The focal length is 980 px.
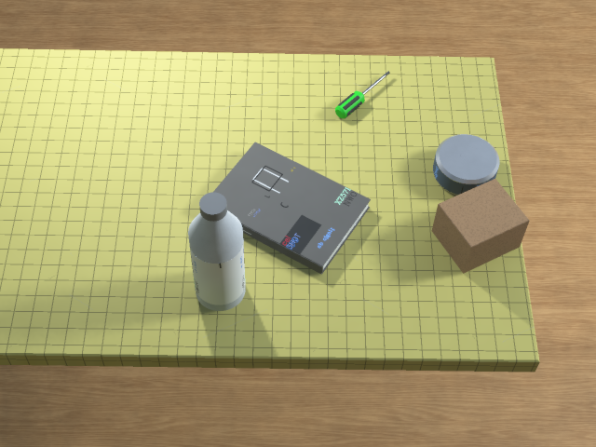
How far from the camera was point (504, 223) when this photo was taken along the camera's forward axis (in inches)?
47.69

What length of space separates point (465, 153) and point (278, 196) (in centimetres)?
25.5

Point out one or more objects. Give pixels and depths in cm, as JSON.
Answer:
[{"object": "bottle", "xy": [217, 254], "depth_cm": 109.9}, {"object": "box", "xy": [480, 225], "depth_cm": 120.9}]

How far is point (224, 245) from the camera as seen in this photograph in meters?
1.096

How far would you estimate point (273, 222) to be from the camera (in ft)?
4.129

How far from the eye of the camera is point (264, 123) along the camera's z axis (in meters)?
1.376

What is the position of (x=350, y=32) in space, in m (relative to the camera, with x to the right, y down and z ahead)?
(0.129, -0.470, 2.415)

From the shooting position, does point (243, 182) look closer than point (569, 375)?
Yes

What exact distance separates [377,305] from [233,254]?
8.22 inches

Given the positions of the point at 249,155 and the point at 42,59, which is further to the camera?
the point at 42,59

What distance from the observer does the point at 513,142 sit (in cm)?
222.4

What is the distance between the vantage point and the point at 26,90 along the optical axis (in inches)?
55.20

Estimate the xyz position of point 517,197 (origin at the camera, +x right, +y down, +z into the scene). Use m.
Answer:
(0.477, -0.056, 2.136)

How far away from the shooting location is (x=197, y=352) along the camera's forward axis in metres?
1.170

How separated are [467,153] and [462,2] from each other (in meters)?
1.279

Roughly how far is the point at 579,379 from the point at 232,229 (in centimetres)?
104.6

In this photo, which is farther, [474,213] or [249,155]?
[249,155]

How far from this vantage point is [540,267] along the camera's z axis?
80.07 inches
